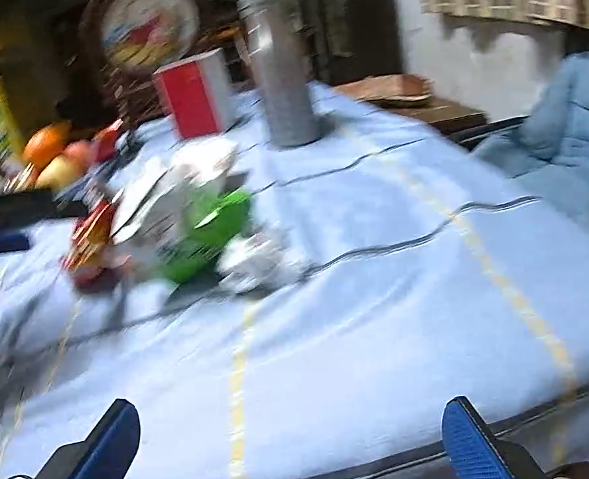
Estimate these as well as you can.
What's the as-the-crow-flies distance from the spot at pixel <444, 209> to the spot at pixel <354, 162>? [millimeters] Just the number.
146
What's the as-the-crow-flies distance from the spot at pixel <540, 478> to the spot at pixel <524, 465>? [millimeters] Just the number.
6
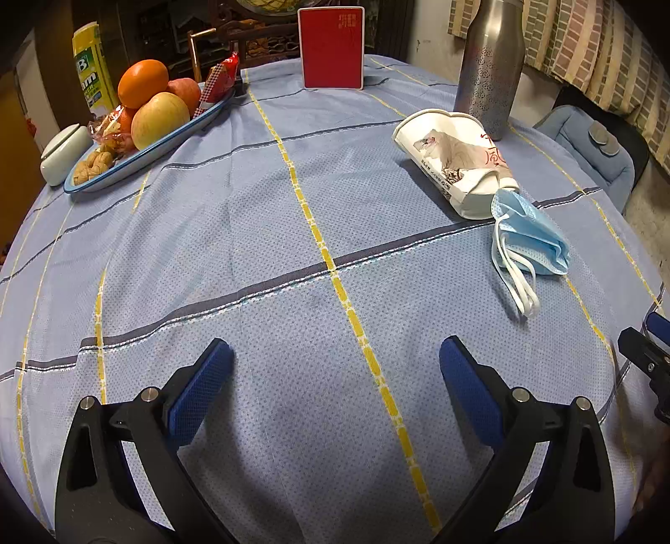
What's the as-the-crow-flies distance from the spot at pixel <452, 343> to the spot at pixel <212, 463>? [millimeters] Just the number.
121
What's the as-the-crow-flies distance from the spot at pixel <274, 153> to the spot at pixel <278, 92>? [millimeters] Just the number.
220
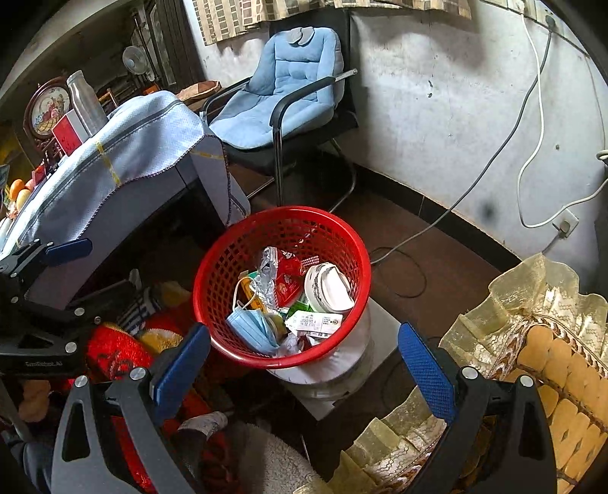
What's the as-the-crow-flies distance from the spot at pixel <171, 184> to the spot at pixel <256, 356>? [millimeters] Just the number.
218
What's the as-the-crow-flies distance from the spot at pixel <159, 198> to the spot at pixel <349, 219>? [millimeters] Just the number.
893
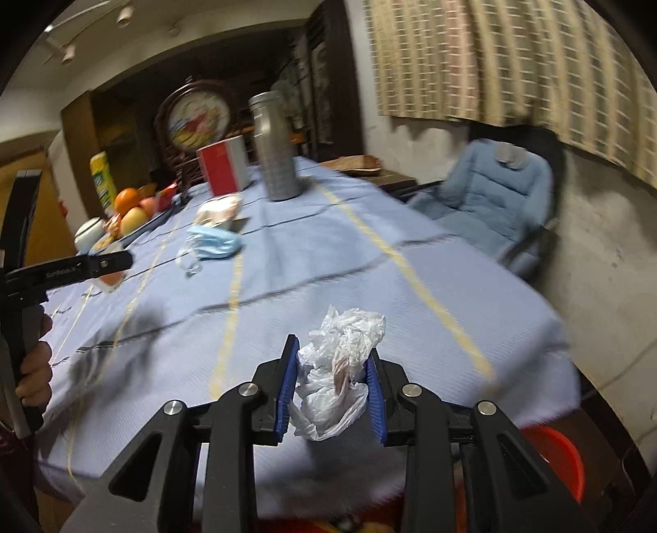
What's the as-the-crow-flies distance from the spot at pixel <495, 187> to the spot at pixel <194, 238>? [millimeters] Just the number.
927
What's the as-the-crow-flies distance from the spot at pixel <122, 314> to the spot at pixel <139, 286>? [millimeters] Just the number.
61
